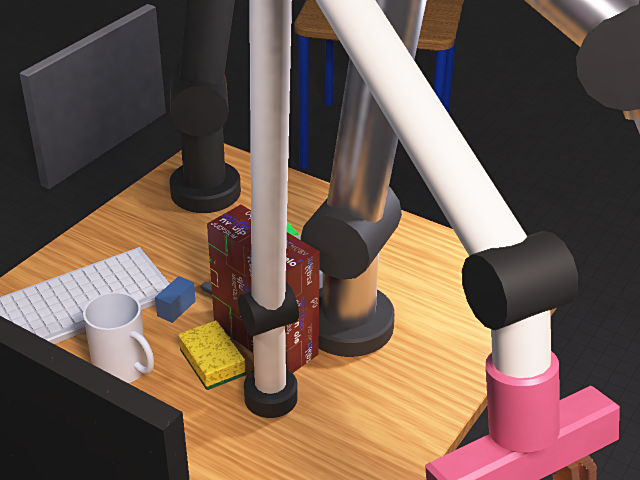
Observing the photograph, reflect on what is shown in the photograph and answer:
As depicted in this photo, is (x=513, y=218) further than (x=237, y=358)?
No

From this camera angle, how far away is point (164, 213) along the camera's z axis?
5.749ft

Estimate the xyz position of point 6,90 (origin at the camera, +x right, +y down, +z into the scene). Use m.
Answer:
(-1.044, -0.498, 3.430)

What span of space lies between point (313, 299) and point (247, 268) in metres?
0.10

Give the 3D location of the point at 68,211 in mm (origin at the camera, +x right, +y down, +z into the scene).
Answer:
(-707, -80, 2893)

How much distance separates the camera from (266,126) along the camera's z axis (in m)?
1.10

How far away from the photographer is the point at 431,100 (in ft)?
2.58

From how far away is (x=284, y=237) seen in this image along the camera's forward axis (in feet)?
4.00

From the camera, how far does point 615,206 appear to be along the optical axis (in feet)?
9.63

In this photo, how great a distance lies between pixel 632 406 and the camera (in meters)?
2.32

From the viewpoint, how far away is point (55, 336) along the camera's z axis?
1.49 metres

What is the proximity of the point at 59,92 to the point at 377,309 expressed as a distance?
1665 mm

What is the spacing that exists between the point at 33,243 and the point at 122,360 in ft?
4.81

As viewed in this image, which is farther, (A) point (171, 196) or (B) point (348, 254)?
(A) point (171, 196)

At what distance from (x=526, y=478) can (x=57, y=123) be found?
7.732 ft

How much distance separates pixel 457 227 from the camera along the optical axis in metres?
0.74
